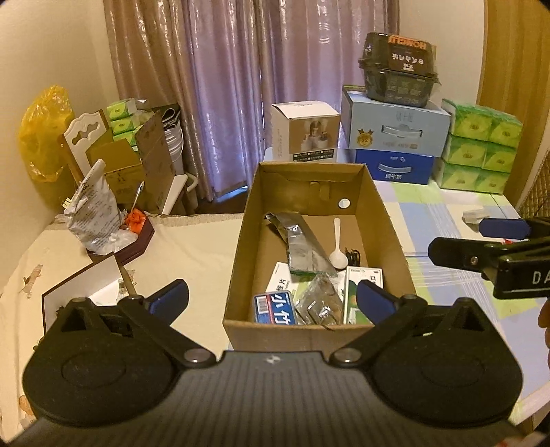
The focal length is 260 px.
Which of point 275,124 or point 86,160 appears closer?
point 275,124

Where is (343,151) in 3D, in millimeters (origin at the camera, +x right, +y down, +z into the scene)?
(220, -212, 768)

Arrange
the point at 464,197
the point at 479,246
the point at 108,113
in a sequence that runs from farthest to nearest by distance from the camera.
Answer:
the point at 108,113
the point at 464,197
the point at 479,246

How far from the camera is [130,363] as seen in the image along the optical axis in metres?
0.050

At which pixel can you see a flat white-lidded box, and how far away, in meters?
[86, 292], 0.686 meters

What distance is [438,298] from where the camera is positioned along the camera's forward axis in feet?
1.215

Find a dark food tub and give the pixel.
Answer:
[399,72]

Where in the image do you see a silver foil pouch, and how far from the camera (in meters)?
[306, 248], 0.409 meters

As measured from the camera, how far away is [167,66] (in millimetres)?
1289

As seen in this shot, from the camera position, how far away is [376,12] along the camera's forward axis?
101.7 centimetres

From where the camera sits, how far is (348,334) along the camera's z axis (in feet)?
0.763

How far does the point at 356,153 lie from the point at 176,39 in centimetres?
131.7

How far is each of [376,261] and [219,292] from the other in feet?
1.607

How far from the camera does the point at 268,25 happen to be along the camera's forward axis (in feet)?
3.752

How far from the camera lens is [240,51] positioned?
4.167 ft

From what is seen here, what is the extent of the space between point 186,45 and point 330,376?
5.437 ft

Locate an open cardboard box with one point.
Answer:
(241, 248)

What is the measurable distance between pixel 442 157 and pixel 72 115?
156.2 centimetres

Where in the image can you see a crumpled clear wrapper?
(320, 303)

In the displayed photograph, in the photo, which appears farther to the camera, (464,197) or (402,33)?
(402,33)

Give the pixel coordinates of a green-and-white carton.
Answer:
(351, 291)

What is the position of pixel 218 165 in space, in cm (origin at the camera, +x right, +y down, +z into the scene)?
(-38.6, -37.8, 175.6)

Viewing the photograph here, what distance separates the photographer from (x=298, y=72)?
134.9 cm
